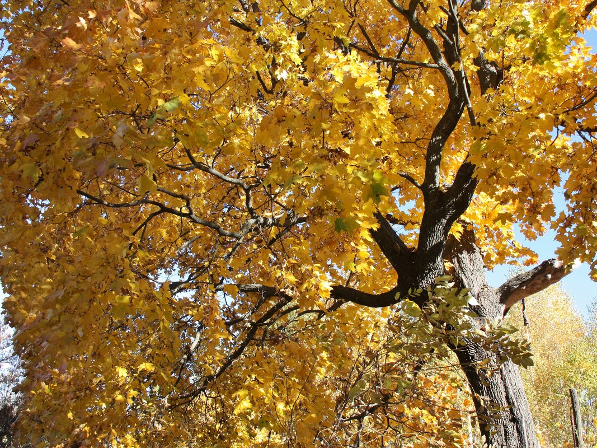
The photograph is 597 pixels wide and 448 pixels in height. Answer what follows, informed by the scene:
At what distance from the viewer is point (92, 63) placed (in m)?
2.24

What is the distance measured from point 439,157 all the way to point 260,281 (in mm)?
2809

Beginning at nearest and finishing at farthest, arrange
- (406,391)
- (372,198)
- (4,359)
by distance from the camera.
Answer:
(372,198), (406,391), (4,359)

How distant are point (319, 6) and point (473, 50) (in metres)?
1.59

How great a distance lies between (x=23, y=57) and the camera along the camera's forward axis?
8.55 feet

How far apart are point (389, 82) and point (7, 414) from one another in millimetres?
18459

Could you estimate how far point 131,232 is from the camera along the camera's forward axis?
3.71 meters

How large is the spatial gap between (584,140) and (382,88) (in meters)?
1.92

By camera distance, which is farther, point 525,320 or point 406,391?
point 525,320

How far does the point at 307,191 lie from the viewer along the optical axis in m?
2.71

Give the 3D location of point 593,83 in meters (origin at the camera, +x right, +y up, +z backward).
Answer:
(2.60, 1.23, -3.54)

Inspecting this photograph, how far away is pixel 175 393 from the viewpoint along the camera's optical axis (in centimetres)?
464

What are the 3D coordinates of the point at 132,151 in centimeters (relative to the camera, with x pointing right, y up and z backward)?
(-85, 37, -211)

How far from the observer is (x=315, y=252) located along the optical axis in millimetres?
4412

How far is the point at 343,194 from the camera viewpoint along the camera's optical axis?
7.84 feet

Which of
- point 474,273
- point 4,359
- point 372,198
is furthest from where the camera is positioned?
point 4,359

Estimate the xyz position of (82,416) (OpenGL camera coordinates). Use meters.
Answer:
(-2.02, -1.80, -3.84)

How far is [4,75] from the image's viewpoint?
2.75 meters

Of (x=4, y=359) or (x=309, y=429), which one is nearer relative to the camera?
(x=309, y=429)

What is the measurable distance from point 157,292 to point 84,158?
1.21 metres

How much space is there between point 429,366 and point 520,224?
11.7 feet

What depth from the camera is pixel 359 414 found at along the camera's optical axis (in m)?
3.35

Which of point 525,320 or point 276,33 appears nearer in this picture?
point 276,33
